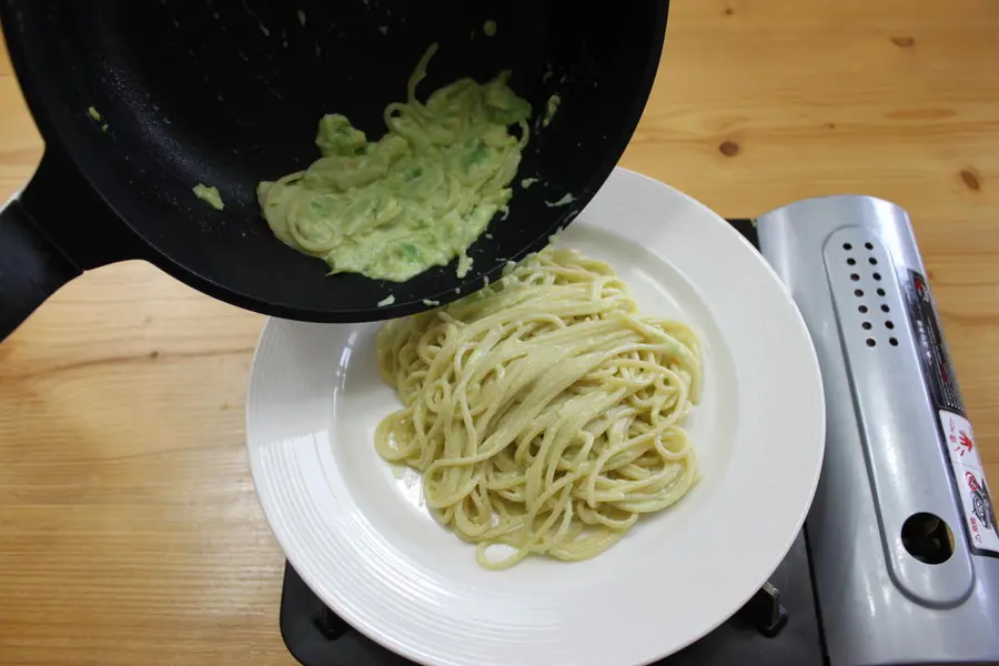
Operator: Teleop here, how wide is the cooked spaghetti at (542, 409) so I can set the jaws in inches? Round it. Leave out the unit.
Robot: 6
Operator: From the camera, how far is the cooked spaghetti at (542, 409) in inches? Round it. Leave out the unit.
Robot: 18
